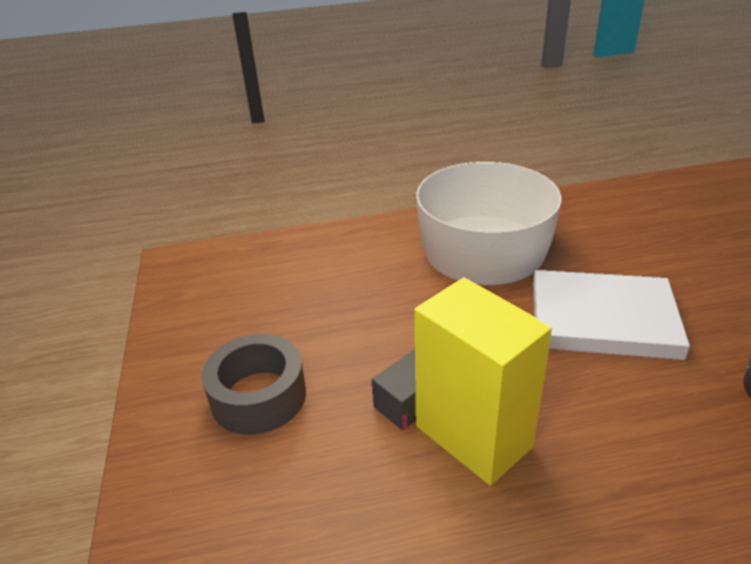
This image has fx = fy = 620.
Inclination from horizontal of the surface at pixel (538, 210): 82 deg
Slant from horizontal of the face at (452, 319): 0 deg
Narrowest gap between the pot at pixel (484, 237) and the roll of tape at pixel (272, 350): 25.7 cm
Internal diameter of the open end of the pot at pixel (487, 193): 19.8 cm
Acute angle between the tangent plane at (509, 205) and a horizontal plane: 81 deg
